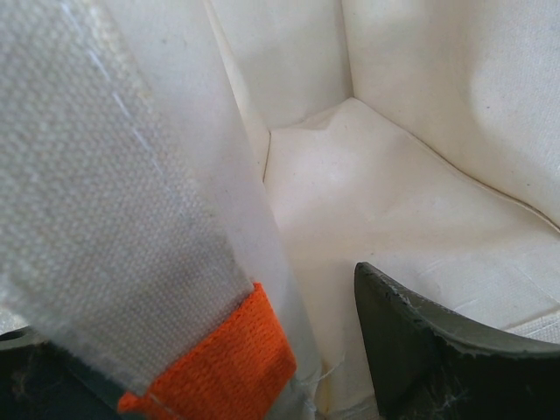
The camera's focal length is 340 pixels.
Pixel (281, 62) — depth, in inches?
9.6 in.
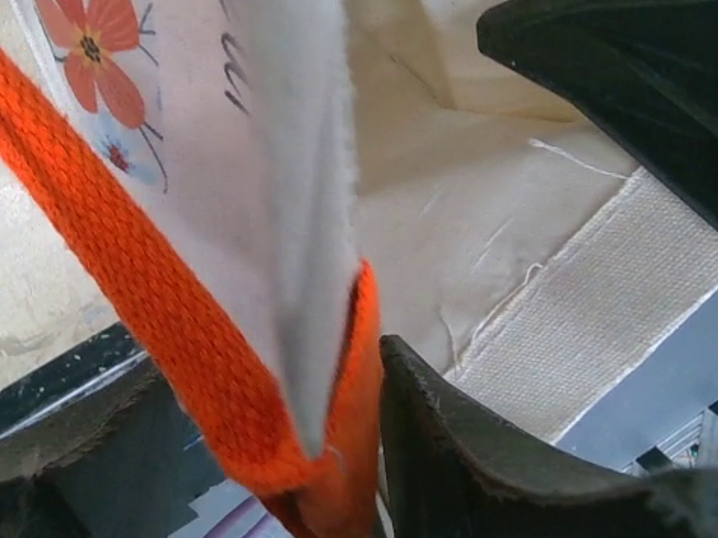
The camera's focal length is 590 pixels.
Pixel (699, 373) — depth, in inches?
27.2 in.
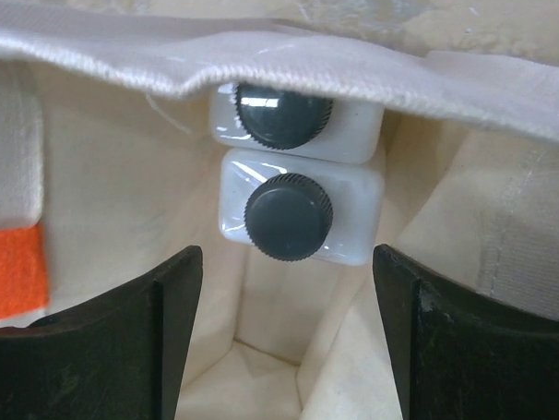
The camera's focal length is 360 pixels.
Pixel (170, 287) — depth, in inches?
4.3 in.
